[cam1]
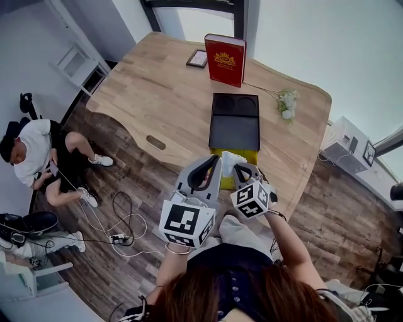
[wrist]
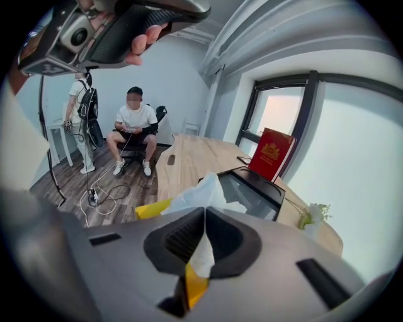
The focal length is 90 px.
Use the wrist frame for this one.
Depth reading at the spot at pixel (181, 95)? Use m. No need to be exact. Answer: 1.9m
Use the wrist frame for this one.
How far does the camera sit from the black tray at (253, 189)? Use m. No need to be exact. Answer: 0.3m
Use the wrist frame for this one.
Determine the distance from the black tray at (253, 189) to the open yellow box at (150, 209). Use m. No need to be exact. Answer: 0.3m
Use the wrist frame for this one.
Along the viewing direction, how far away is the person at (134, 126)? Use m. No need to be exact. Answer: 1.1m
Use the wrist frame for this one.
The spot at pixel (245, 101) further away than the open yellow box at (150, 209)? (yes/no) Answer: yes
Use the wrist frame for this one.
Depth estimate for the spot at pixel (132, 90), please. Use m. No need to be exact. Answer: 0.8m
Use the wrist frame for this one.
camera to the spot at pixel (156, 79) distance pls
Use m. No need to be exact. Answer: 1.6m
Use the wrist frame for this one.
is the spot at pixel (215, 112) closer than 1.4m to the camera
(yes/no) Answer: no
